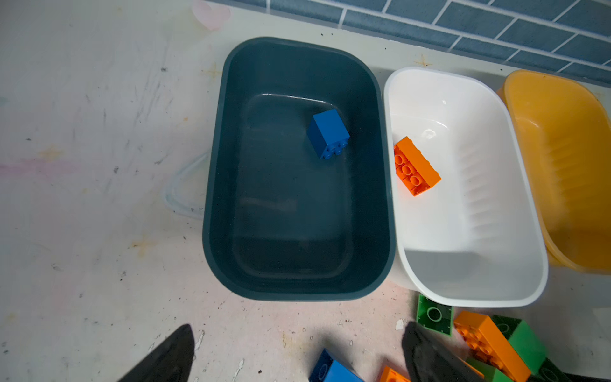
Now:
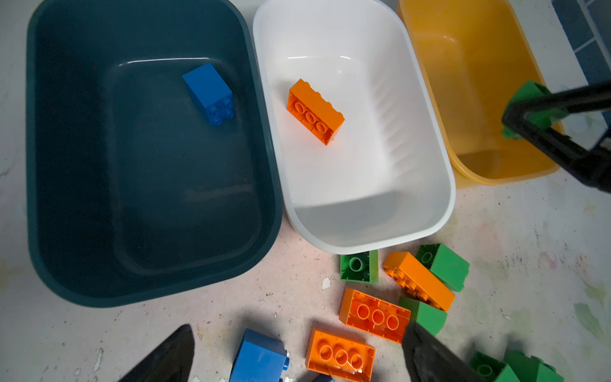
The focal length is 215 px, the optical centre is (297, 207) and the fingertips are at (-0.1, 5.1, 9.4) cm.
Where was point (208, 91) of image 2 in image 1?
[331, 132]
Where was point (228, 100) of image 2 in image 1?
[345, 142]
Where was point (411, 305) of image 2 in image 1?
[485, 369]
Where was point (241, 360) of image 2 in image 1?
[330, 378]
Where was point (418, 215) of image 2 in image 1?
[501, 284]
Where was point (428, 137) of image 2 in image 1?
[521, 212]
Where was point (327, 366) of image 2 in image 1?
out of view
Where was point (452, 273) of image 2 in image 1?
[529, 351]
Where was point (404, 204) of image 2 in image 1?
[484, 268]
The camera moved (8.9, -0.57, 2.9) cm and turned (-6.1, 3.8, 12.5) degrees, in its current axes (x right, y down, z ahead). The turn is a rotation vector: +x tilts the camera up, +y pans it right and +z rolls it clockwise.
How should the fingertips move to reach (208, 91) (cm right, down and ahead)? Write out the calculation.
Match in image 1: (331, 132)
Lens distortion: small
Corrected for the turn = (331, 132) rotated by (6.1, -3.8, -12.5) degrees = (298, 102)
Disparity in x = 298 - 208 = 90 px
Pixels from centre = 298 - 297 = 1 px
Depth = (focal length * move right - pixels from centre * move ahead) / disparity = (215 * 8.9 - 1 * 2.9) / 90 = (1913.5 - 2.9) / 90 = 1910.6 / 90 = 21.2 cm
Right of the camera ≈ -8.8 cm
Down from the camera ≈ -10.7 cm
Offset = (right, down, depth) - fingertips = (-8.8, -10.7, 21.2) - (-0.1, 5.1, 9.4) = (-8.7, -15.8, 11.8) cm
Between the fingers? no
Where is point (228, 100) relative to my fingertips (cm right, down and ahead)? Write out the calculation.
Match in image 1: (345, 142)
Lens distortion: small
Corrected for the turn = (345, 142) rotated by (6.1, -3.8, -12.5) degrees = (314, 109)
Disparity in x = 314 - 228 = 86 px
Pixels from centre = 314 - 297 = 17 px
Depth = (focal length * move right - pixels from centre * move ahead) / disparity = (215 * 8.9 - 17 * 2.9) / 86 = (1913.5 - 49.3) / 86 = 1864.2 / 86 = 21.7 cm
Right of the camera ≈ -7.0 cm
Down from the camera ≈ -10.0 cm
Offset = (right, down, depth) - fingertips = (-7.0, -10.0, 21.7) - (-0.1, 5.1, 9.4) = (-6.9, -15.1, 12.3) cm
Between the fingers? no
